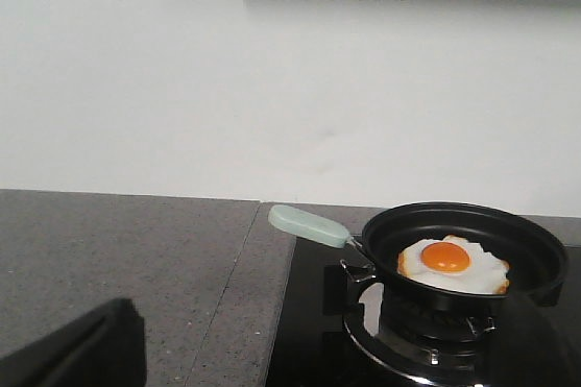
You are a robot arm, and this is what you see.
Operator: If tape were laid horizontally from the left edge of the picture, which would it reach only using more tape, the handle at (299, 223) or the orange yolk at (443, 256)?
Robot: the orange yolk
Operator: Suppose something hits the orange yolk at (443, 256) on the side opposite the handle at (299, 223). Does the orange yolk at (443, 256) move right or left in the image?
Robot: left
